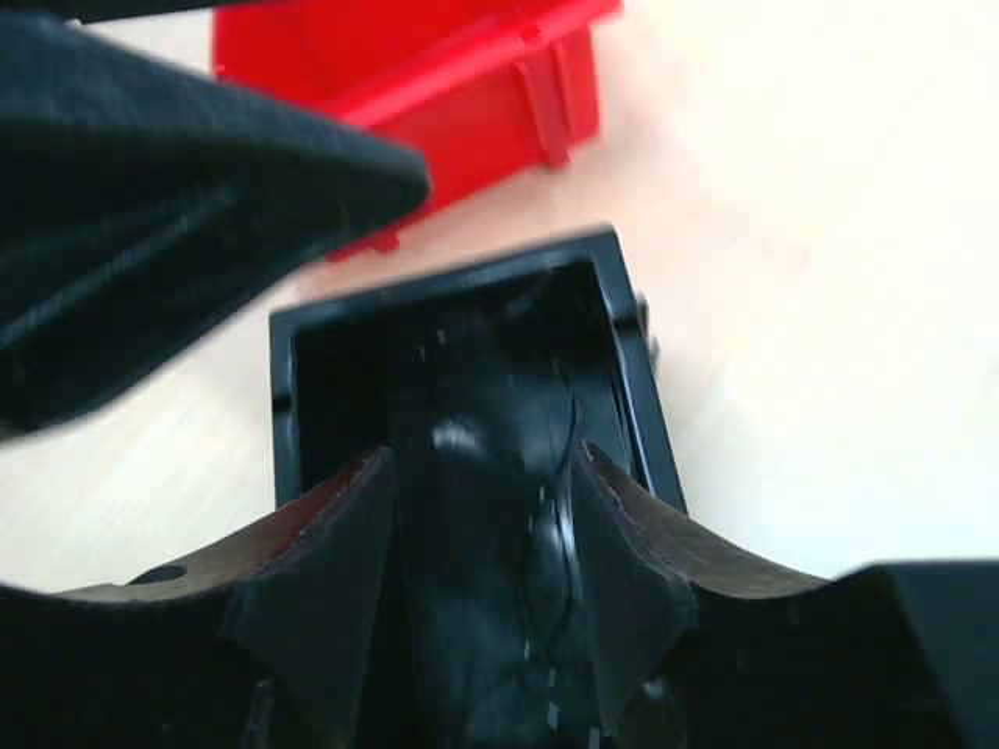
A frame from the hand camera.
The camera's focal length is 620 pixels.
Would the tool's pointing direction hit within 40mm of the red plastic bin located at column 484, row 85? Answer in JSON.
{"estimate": true}
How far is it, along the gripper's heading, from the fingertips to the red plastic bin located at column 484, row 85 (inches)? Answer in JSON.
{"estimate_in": 6.0}
